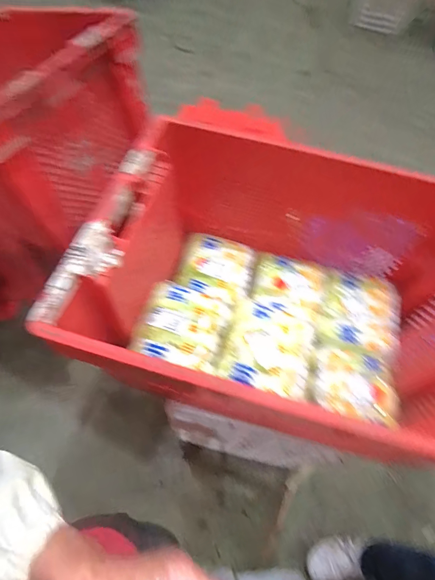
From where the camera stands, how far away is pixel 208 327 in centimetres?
56.6

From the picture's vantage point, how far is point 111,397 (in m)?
1.199

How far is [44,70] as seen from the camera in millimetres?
536

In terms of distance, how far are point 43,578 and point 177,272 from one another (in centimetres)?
52.6

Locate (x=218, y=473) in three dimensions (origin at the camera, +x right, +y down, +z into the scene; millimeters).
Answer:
(4, 615, 1101)

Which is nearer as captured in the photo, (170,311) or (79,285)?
(79,285)

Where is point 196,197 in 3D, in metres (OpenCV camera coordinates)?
(-0.044, -0.190, 0.681)

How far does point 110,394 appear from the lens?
1.200m

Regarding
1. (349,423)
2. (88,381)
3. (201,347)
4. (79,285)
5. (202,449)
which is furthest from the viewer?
(88,381)

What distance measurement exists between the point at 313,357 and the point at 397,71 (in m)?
1.822

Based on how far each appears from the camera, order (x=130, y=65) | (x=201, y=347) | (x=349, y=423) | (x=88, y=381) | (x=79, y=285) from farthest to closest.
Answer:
(x=88, y=381)
(x=130, y=65)
(x=201, y=347)
(x=79, y=285)
(x=349, y=423)

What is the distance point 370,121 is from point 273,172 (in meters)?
1.532

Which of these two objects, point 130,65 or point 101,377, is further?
point 101,377

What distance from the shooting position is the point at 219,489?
1.079 meters

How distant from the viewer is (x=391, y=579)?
27.54 inches

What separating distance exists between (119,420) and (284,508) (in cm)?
62.1

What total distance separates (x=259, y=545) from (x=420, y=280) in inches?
36.02

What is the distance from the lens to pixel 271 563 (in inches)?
38.41

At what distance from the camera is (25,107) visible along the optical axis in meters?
0.528

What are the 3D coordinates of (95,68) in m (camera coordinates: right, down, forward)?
(-0.226, -0.408, 0.615)

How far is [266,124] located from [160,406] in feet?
3.657

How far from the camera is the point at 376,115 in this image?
176.8 centimetres

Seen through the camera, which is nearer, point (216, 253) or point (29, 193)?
point (29, 193)
